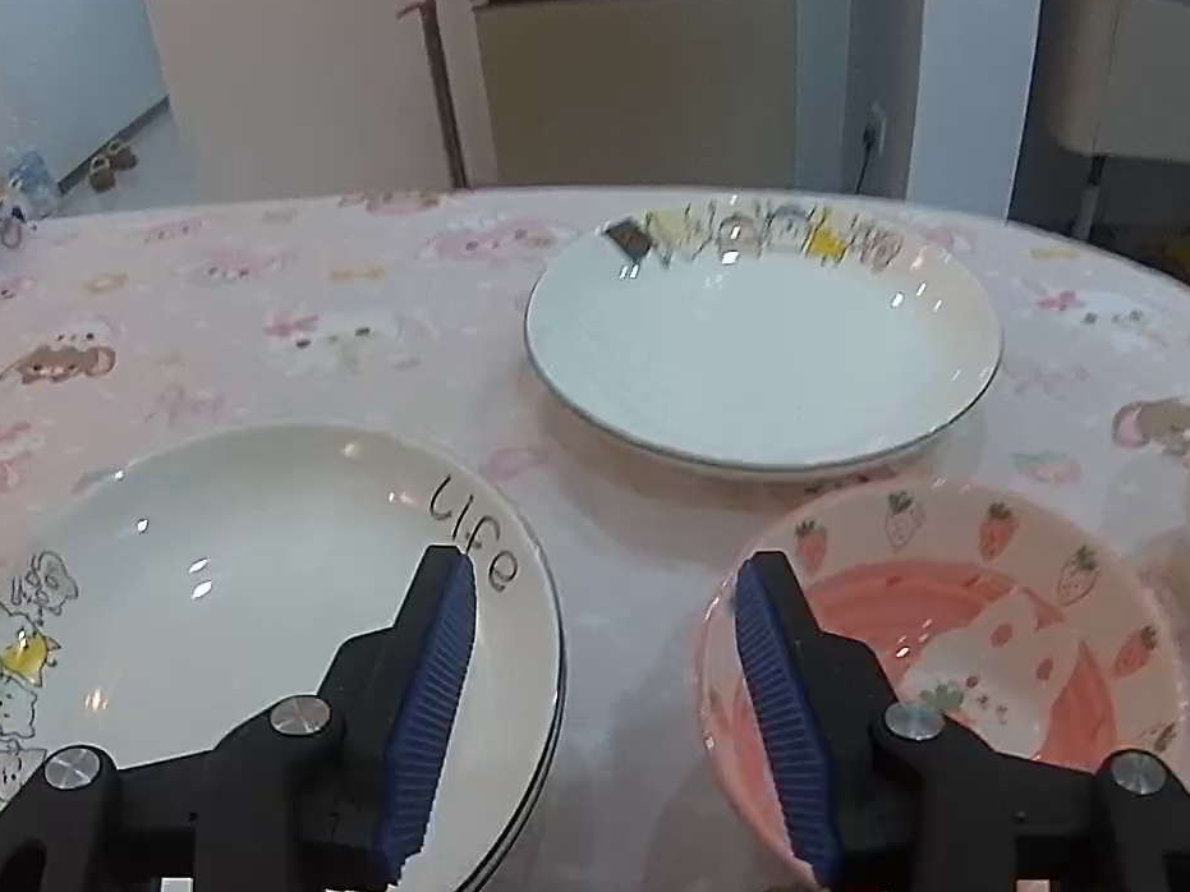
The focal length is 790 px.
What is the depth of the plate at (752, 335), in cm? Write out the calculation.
Actual size: about 19.8 cm
Opposite edges: (526, 319), (999, 355)
Size in pixels = sqrt((999 - 526)^2 + (355 - 319)^2) = 474 px
Distance from the camera = focal length * actual size / size in pixels = 790 * 19.8 / 474 = 33.0 cm
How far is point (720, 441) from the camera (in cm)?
30.5
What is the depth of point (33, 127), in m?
2.477
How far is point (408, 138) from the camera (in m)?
1.716
